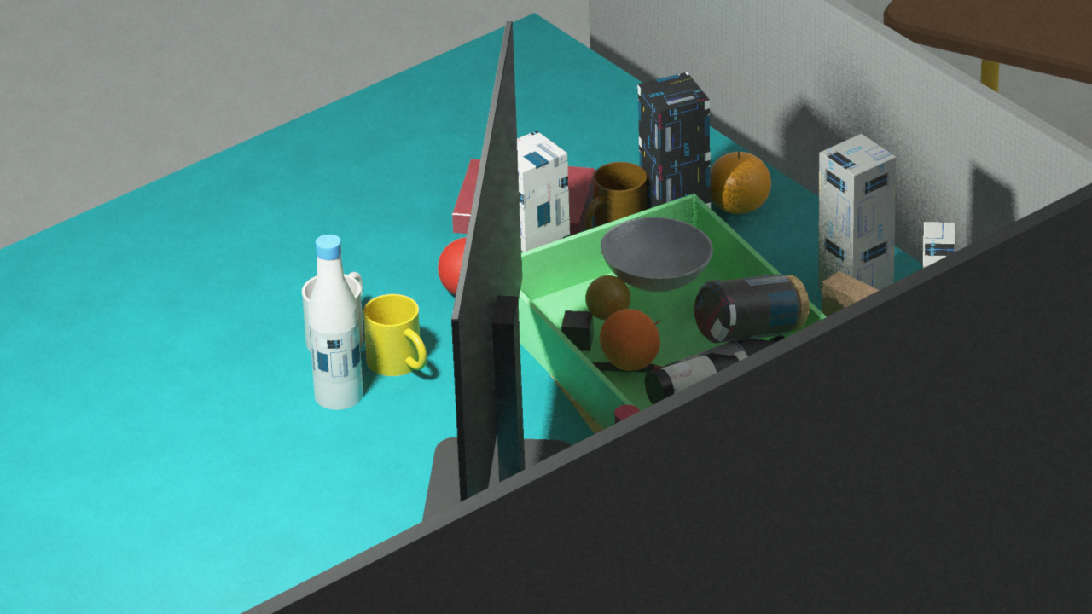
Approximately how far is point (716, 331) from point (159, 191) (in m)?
0.87

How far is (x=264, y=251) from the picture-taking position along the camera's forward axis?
18.888 ft

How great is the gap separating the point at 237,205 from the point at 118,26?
63.86 inches

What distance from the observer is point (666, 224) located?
18.473 feet

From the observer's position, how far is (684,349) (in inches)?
218.62

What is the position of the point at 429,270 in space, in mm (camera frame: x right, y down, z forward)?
(-149, -46, 5712)

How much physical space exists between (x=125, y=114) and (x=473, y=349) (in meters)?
2.34

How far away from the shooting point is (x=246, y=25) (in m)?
7.39

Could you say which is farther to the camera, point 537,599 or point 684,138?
point 684,138

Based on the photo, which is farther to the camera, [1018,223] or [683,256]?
[683,256]

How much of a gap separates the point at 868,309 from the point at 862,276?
2.640 feet

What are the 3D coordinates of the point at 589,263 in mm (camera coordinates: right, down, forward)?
(56, -55, 5665)

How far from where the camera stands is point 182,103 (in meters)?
7.21

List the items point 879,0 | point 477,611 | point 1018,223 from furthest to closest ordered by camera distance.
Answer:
point 879,0
point 1018,223
point 477,611

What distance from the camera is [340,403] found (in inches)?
215.45

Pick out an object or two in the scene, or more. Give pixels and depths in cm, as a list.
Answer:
- box (857, 212): 552.4 cm
- ball (606, 296): 552.2 cm

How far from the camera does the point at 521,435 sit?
5271 millimetres

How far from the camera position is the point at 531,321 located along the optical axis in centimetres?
552.3
